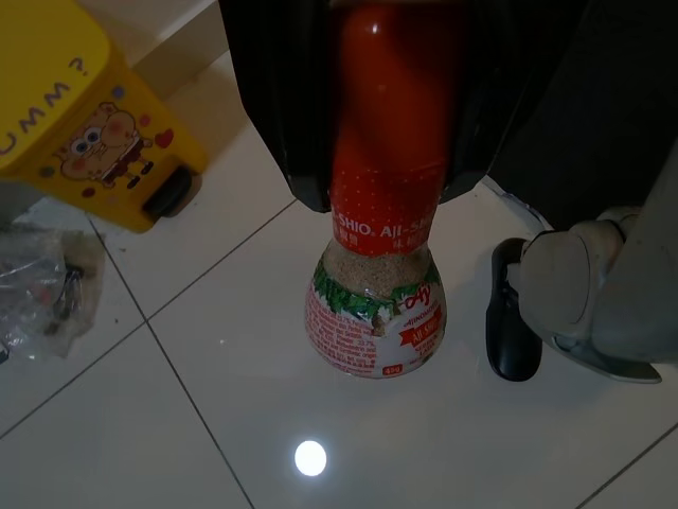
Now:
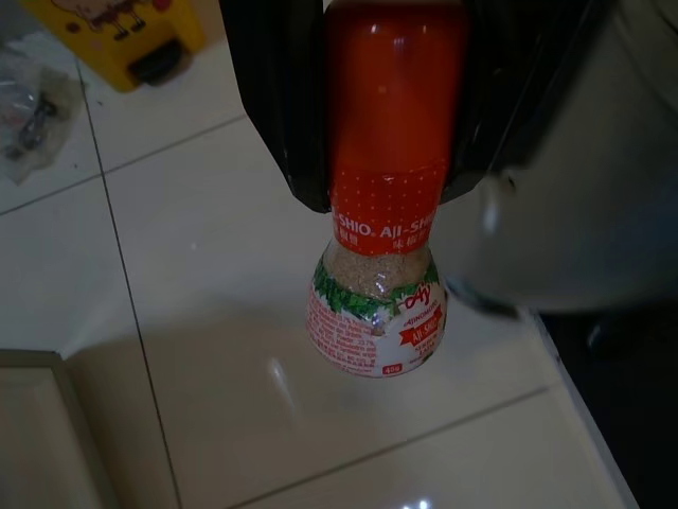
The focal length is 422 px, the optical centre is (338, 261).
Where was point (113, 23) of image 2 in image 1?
[125, 174]
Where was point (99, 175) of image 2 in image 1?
[143, 323]
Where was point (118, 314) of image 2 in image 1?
[208, 464]
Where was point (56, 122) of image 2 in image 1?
[85, 282]
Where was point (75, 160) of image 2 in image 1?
[114, 315]
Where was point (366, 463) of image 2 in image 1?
out of view
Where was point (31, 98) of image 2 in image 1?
[57, 269]
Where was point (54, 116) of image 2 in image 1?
[82, 277]
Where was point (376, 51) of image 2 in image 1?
on the gripper
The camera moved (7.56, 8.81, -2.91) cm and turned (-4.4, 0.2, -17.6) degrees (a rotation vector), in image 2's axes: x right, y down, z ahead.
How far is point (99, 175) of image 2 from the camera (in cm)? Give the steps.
In image 1: (143, 323)
Lens distortion: small
With the camera's turn undone = (143, 323) rotated by (4.4, -0.2, 17.6) degrees = (137, 229)
Shift in y = 229 − 175 = 54 px
Pixels from centre = 229 − 261 = -32 px
Depth = (focal length × move down − pixels from centre × move ahead) / shift = (422 × 8.81 − (-32) × (-2.91)) / 54 = (3717.82 − 93.12) / 54 = 3624.7 / 54 = 67.1 cm
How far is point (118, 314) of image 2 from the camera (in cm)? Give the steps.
In image 1: (208, 464)
Lens distortion: small
With the camera's turn undone = (208, 464) rotated by (4.4, -0.2, 17.6) degrees = (161, 379)
Shift in y = 379 − 314 = 65 px
Pixels from centre = 379 − 261 = 118 px
Depth = (focal length × move down − pixels from centre × move ahead) / shift = (422 × 8.81 − 118 × (-2.91)) / 65 = (3717.82 − (-343.38)) / 65 = 4061.2 / 65 = 62.5 cm
